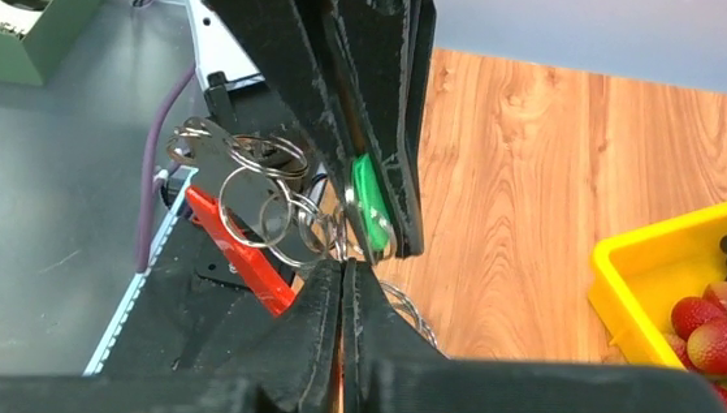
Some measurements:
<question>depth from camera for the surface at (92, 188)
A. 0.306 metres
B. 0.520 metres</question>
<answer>B</answer>
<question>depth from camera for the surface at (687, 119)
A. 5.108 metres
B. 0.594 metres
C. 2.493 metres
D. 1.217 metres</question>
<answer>B</answer>
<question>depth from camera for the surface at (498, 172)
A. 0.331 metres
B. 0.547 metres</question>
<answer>B</answer>
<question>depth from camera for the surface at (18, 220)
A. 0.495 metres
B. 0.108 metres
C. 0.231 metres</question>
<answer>A</answer>
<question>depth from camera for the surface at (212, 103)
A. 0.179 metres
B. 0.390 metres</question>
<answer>B</answer>
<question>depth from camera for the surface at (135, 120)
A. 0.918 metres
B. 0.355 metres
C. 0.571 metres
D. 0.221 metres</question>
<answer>C</answer>
